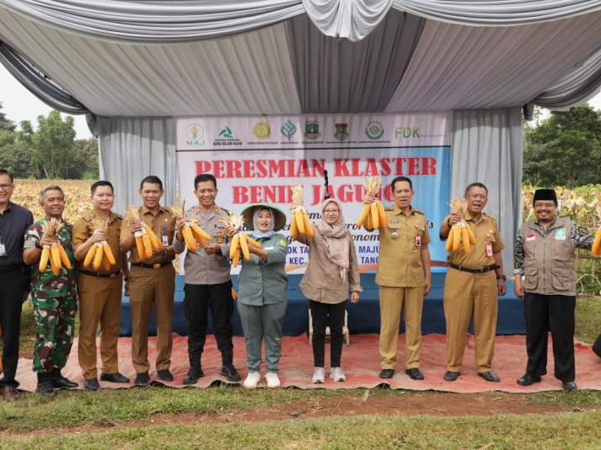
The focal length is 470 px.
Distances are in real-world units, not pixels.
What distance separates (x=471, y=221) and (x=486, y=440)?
6.15 ft

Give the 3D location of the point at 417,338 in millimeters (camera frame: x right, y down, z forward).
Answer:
(1079, 1041, 4351)

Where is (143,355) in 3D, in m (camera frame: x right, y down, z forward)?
(-1.38, 1.15, 4.14)

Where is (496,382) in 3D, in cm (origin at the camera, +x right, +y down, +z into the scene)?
(175, 141, 423)

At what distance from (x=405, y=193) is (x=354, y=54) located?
1366mm

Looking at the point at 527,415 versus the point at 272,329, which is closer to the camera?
the point at 527,415

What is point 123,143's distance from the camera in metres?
6.45

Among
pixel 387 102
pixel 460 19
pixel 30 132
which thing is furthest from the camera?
pixel 30 132

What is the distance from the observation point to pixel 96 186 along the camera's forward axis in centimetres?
386

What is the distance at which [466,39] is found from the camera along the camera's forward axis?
12.6 feet

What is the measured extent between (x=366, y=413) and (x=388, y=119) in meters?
4.09

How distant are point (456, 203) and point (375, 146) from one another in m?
2.61

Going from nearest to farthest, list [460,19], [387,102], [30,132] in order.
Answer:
1. [460,19]
2. [387,102]
3. [30,132]

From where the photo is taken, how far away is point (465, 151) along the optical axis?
6393mm

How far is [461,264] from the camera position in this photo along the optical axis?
419 centimetres

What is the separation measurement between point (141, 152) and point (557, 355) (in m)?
5.43

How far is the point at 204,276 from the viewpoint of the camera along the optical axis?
13.2 ft

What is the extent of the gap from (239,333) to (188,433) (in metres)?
2.67

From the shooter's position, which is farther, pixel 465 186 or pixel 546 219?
pixel 465 186

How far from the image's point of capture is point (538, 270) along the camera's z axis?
3989 millimetres

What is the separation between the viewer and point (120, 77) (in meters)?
4.59

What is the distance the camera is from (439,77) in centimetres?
487
